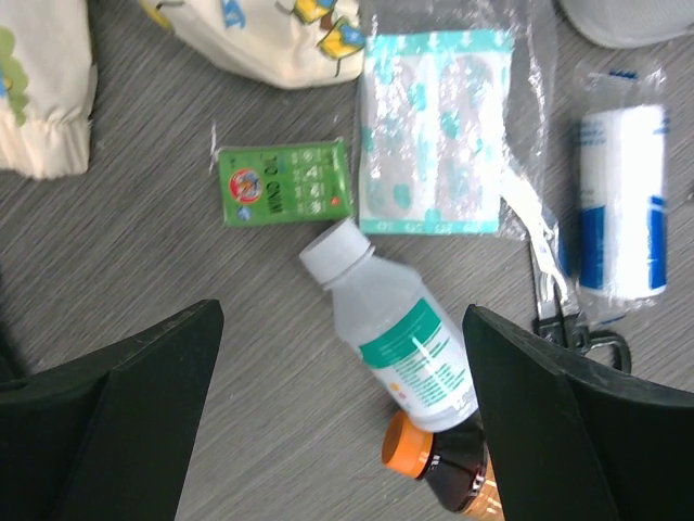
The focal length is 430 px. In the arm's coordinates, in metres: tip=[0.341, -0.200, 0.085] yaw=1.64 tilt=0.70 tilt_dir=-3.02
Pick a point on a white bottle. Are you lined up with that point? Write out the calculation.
White bottle: pixel (392, 320)
Spot straight below the gripper: (345, 288)
Error right in the picture ≈ 0.020 m
Error up in the picture ≈ -0.011 m
Picture right, in the arm's axes = (cos(yaw), sin(yaw)) = (cos(1.64), sin(1.64)) = (-0.069, 0.998)
Picture up, in the arm's axes = (-sin(yaw), cos(yaw)) = (-0.998, -0.069)
Move = error right · picture right + error up · picture up = 0.020 · (-0.069, 0.998) + (-0.011) · (-0.998, -0.069) = (0.010, 0.021) m
New position = tip + move = (0.341, -0.200) + (0.010, 0.021) = (0.351, -0.179) m
Distance to move = √(0.010² + 0.021²) = 0.023 m
Lined up (within 0.02 m)? 0.023 ≥ 0.02, so no
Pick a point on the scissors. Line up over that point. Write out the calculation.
Scissors: pixel (560, 325)
Spot straight below the gripper: (345, 288)
Error right in the picture ≈ 0.108 m
Error up in the picture ≈ -0.026 m
Picture right, in the arm's axes = (cos(yaw), sin(yaw)) = (cos(1.64), sin(1.64)) = (-0.069, 0.998)
Picture up, in the arm's axes = (-sin(yaw), cos(yaw)) = (-0.998, -0.069)
Move = error right · picture right + error up · picture up = 0.108 · (-0.069, 0.998) + (-0.026) · (-0.998, -0.069) = (0.018, 0.110) m
New position = tip + move = (0.341, -0.200) + (0.018, 0.110) = (0.359, -0.090) m
Distance to move = √(0.018² + 0.110²) = 0.111 m
Already lined up (within 0.02 m)? 0.111 ≥ 0.02, so no
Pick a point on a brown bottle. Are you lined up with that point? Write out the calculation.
Brown bottle: pixel (451, 460)
Spot straight below the gripper: (345, 288)
Error right in the picture ≈ 0.051 m
Error up in the picture ≈ -0.085 m
Picture right, in the arm's axes = (cos(yaw), sin(yaw)) = (cos(1.64), sin(1.64)) = (-0.069, 0.998)
Picture up, in the arm's axes = (-sin(yaw), cos(yaw)) = (-0.998, -0.069)
Move = error right · picture right + error up · picture up = 0.051 · (-0.069, 0.998) + (-0.085) · (-0.998, -0.069) = (0.081, 0.057) m
New position = tip + move = (0.341, -0.200) + (0.081, 0.057) = (0.422, -0.143) m
Distance to move = √(0.081² + 0.057²) = 0.099 m
Lined up (within 0.02 m)? 0.099 ≥ 0.02, so no
